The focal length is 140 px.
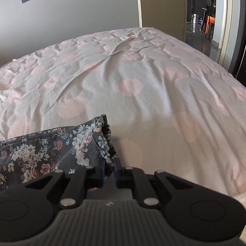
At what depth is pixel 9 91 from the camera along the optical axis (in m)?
0.42

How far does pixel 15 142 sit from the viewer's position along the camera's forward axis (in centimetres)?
21.5

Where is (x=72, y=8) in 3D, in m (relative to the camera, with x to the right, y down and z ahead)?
(-0.508, -1.266, 1.090)

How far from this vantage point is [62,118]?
299 mm

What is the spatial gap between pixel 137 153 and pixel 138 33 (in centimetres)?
76.4

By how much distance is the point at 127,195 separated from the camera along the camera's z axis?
185 mm

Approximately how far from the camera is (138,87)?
13.86 inches

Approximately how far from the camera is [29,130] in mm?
284

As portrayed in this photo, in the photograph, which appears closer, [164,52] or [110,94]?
[110,94]

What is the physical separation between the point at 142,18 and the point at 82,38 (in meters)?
0.89

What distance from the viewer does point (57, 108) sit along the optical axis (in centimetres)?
32.3

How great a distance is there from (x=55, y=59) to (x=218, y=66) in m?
0.73

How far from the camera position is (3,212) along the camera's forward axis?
33 mm

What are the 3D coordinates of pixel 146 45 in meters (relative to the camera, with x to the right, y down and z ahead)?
(0.111, -0.346, 0.560)

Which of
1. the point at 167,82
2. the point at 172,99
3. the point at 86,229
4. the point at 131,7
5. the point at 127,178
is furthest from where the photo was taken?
the point at 131,7

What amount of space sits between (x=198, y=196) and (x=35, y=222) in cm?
7.3

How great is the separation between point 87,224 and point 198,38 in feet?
11.87

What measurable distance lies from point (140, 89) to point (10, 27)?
70.37 inches

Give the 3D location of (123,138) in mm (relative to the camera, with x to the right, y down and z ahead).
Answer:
(1, 28, 261)

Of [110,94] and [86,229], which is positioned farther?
[110,94]

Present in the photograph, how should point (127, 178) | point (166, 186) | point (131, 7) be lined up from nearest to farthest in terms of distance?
point (166, 186) < point (127, 178) < point (131, 7)

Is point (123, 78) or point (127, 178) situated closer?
point (127, 178)

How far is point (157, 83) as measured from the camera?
0.36m
